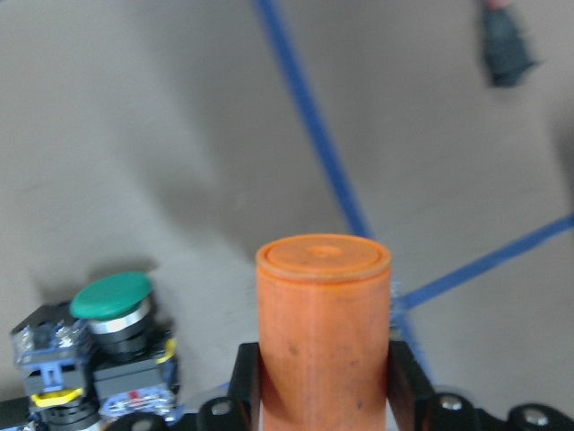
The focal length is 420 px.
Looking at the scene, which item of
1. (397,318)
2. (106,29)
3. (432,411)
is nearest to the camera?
(432,411)

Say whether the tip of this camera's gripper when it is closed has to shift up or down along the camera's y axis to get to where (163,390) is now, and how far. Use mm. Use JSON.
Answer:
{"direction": "down", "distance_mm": 35}

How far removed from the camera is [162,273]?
238 mm

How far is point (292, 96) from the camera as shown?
223 mm

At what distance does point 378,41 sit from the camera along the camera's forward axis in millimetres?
220

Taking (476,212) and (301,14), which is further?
(476,212)

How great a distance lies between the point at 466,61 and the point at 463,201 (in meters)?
0.078

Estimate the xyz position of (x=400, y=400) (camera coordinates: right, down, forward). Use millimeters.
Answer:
(36, 59, 135)

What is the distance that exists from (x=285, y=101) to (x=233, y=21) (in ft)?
0.155

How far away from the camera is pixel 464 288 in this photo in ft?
0.837

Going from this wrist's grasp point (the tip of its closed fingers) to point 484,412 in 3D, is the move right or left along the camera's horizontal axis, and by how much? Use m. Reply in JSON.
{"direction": "right", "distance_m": 0.041}

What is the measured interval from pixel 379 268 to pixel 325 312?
0.022 m

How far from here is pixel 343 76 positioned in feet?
0.731

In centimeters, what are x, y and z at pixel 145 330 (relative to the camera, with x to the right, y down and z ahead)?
(-7.7, 6.1, 22.3)

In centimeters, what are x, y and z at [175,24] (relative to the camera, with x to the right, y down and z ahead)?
(-5.8, -9.7, 21.0)

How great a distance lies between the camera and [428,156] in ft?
0.775

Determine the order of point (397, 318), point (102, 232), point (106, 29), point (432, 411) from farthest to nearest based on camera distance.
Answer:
point (397, 318), point (102, 232), point (106, 29), point (432, 411)

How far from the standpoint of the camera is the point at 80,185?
0.223m

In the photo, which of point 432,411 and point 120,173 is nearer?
point 432,411

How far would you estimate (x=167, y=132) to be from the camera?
0.724ft

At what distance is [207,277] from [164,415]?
0.078m

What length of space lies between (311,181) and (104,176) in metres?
0.112

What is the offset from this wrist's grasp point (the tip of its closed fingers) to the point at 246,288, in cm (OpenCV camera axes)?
(-3.8, -1.6, 8.3)

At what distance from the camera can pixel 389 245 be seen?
0.806 feet

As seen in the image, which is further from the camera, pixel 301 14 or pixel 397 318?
pixel 397 318

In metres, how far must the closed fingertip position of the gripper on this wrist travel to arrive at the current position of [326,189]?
0.105

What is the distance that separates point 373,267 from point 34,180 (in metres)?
0.189
